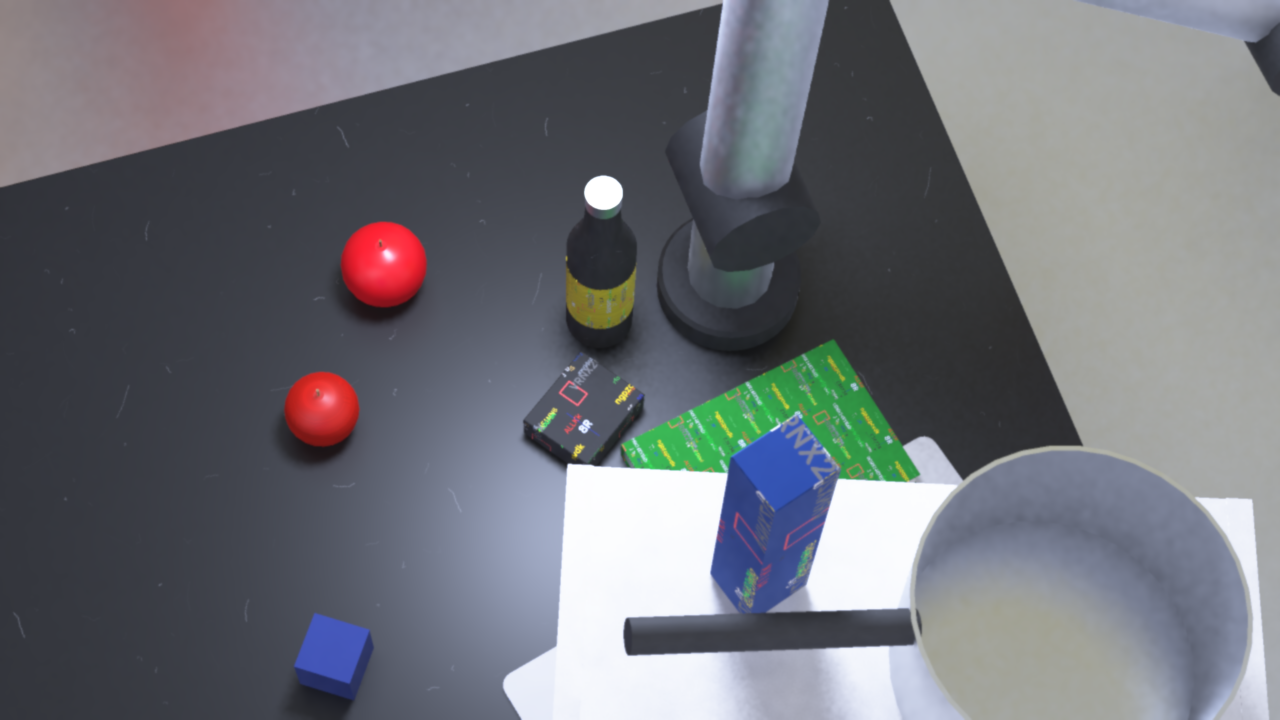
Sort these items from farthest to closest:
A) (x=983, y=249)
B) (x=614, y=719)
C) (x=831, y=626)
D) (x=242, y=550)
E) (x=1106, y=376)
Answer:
(x=1106, y=376), (x=983, y=249), (x=242, y=550), (x=614, y=719), (x=831, y=626)

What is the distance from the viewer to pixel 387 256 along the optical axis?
78.04 inches

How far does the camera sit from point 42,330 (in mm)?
2017

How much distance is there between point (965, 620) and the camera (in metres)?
1.42

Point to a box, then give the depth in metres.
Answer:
[583, 412], 1.969 metres

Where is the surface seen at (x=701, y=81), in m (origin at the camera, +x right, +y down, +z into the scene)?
(0.058, -0.264, 2.148)

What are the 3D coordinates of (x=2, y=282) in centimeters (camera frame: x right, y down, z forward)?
(-57.3, -7.0, 203.6)

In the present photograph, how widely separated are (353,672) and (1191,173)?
1.58 m

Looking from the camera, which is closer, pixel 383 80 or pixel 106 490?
pixel 106 490

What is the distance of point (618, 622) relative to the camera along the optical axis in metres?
1.42

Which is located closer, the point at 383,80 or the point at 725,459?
the point at 725,459

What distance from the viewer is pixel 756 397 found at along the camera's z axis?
1984 millimetres

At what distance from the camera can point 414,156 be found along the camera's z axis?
6.903ft

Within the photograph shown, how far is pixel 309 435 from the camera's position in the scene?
1940mm

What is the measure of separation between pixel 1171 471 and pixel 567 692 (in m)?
1.58

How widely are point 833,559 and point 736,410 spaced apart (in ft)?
1.78

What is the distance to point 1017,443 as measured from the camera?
6.565ft

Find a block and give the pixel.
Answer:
(334, 656)

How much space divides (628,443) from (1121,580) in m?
0.61
